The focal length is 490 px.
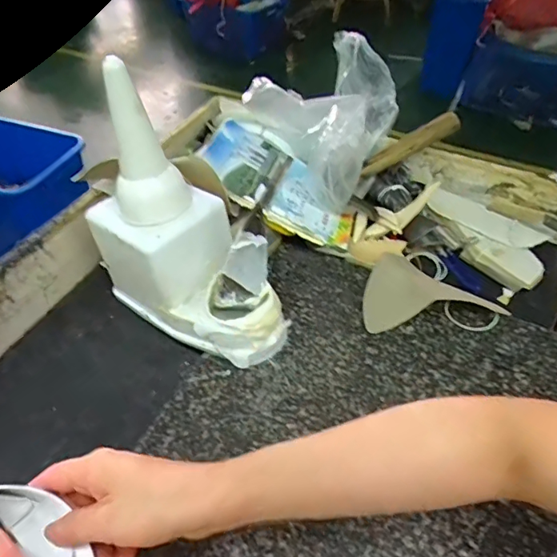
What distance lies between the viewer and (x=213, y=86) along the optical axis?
2630mm

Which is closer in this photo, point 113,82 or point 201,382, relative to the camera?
point 113,82

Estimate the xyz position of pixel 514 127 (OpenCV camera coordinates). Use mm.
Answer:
(889, -567, 1860)

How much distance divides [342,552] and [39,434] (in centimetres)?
29.4

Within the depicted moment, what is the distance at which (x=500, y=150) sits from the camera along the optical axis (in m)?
2.114

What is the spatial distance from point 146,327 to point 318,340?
7.51 inches

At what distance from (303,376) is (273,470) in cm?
17.3

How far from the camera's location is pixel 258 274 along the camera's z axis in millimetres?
486

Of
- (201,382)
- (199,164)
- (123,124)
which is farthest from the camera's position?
(199,164)

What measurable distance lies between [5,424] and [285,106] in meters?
0.482

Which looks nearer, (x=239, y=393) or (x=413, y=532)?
(x=413, y=532)

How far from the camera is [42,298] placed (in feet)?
1.818

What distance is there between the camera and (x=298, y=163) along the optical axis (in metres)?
0.670

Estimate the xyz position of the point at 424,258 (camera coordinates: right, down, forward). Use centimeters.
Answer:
(18.4, -2.5, 62.5)

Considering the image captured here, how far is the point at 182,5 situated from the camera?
2.454 metres

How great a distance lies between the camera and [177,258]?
1.572ft

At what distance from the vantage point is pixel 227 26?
2.404 m

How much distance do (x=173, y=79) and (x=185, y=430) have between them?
2.547m

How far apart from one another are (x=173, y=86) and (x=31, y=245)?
2401 mm

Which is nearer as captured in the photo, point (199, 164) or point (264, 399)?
point (264, 399)

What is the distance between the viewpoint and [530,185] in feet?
1.972

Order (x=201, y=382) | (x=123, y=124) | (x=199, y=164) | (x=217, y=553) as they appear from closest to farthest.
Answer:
(x=217, y=553), (x=123, y=124), (x=201, y=382), (x=199, y=164)

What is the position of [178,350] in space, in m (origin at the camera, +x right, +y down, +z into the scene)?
(-0.108, 0.078, 0.533)
